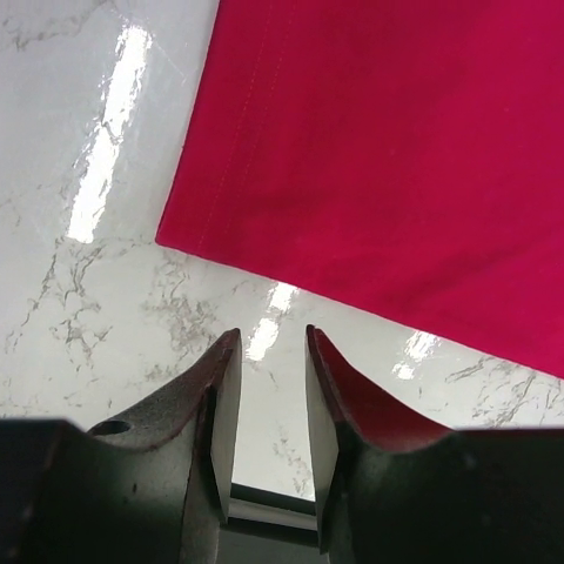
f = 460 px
**Question:** Is the cloth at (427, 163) positioned less than 62 millimeters from the arm's fingertips? (yes/no)
**Answer:** No

